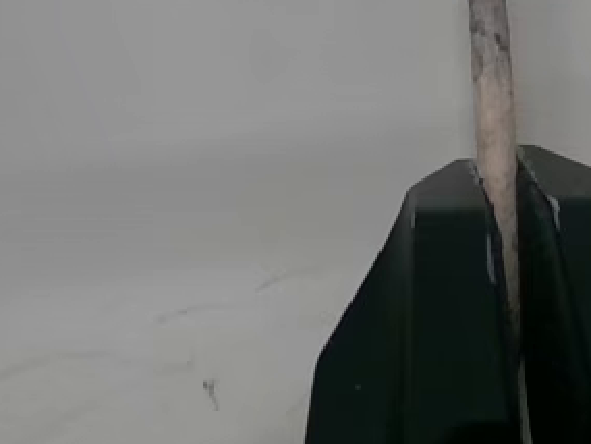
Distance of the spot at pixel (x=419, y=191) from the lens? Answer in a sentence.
The spot at pixel (x=419, y=191) lies at roughly 8.3 cm from the camera.

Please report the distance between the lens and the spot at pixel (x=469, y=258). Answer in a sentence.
The distance between the camera and the spot at pixel (x=469, y=258) comes out to 7.1 cm.

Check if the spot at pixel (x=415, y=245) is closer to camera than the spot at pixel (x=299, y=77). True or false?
true

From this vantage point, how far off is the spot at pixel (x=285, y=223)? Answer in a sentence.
The spot at pixel (x=285, y=223) sits 10.0 cm from the camera.

